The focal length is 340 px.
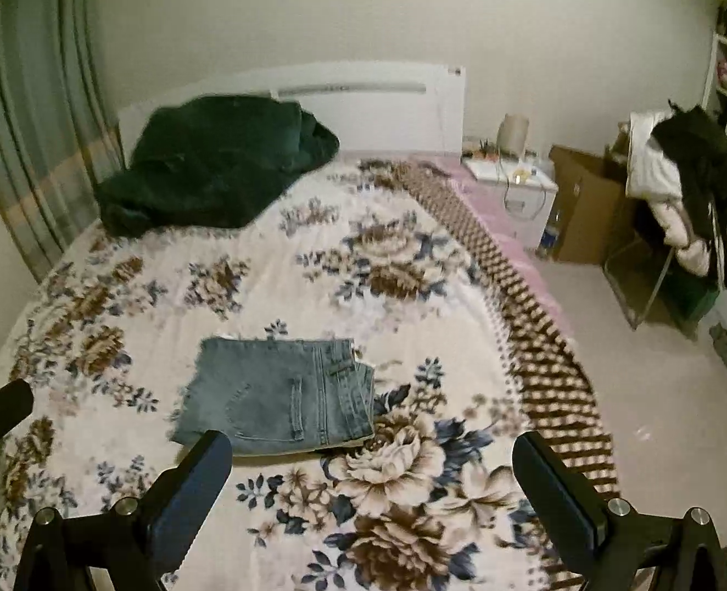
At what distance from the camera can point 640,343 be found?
55.29 inches

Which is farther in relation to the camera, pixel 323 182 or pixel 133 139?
pixel 133 139

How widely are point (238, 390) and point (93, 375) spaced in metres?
0.486

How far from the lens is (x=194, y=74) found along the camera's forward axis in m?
1.416

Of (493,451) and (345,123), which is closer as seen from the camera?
(493,451)

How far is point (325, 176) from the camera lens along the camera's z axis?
1.438 metres

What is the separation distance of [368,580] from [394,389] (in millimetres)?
371

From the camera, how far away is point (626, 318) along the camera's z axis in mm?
1532

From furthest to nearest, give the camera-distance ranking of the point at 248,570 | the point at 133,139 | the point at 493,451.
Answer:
the point at 133,139 → the point at 493,451 → the point at 248,570

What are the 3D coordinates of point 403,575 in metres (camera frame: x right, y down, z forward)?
(0.061, 0.433, 0.392)

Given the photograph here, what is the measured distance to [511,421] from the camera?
58.0 centimetres

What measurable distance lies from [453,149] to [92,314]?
71.63 inches

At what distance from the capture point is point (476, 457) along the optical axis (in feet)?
1.758

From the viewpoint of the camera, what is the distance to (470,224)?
3.658 ft

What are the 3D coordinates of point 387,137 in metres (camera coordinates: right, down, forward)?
(0.122, -0.847, 1.661)

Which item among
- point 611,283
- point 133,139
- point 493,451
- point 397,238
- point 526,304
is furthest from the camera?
point 611,283

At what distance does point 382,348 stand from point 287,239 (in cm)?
53.0

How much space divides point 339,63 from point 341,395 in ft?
5.354

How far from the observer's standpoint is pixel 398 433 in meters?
0.582

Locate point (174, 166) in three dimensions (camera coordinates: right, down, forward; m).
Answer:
(-0.734, -0.529, 1.115)

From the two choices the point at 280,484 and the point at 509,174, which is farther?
the point at 509,174

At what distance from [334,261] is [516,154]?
1.457 m

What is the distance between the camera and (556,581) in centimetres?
34.9
